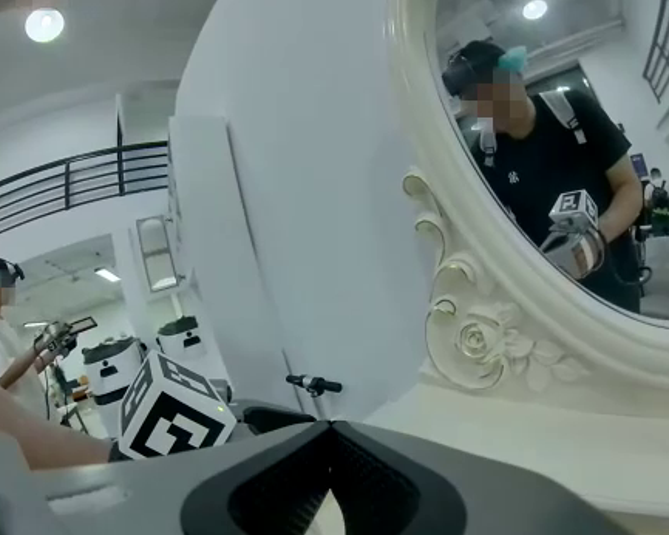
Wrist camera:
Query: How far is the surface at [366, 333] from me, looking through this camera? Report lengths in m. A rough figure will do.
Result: about 0.50 m
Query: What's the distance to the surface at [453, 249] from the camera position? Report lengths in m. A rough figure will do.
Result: about 0.28 m
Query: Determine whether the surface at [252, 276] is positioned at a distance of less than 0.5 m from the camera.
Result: no
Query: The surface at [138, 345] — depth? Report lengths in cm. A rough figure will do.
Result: about 171 cm
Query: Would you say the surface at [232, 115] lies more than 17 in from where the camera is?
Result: yes
